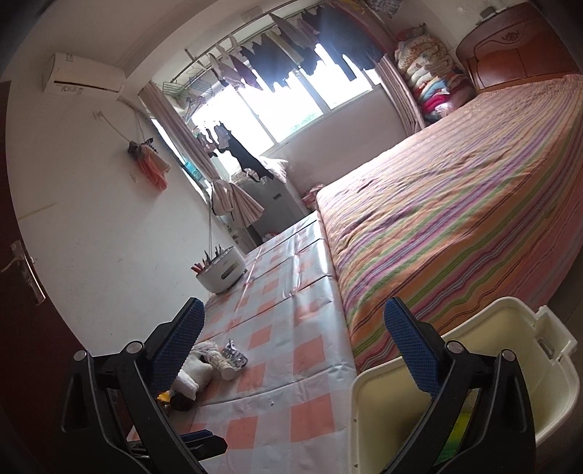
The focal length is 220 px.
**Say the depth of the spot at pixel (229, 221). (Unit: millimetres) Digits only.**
1985

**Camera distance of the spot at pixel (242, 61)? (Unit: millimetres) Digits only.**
1837

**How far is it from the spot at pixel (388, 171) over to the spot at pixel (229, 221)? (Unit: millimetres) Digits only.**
1489

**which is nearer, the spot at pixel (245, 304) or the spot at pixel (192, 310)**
spot at pixel (192, 310)

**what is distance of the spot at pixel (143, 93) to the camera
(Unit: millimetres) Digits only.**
1448

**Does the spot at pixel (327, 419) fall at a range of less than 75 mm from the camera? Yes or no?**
no

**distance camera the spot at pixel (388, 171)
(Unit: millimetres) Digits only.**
882

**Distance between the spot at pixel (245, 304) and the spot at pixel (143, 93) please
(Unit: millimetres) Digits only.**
2217

